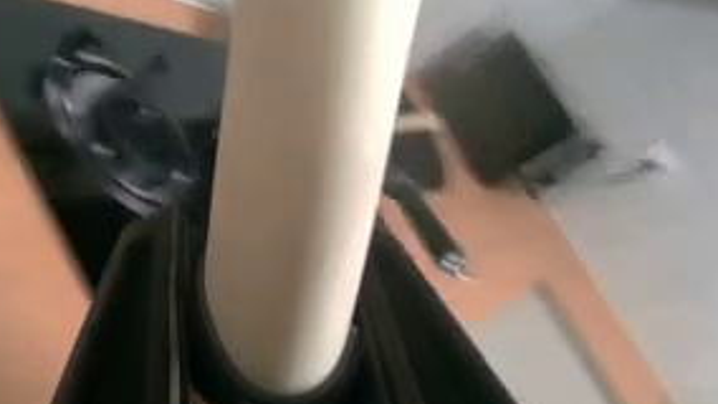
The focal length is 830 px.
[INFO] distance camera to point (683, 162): 2.25 m
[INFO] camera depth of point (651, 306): 2.28 m
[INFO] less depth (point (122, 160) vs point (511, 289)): Point (122, 160)
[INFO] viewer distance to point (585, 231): 2.33 m
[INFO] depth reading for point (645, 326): 2.29 m
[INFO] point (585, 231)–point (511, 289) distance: 0.68 m
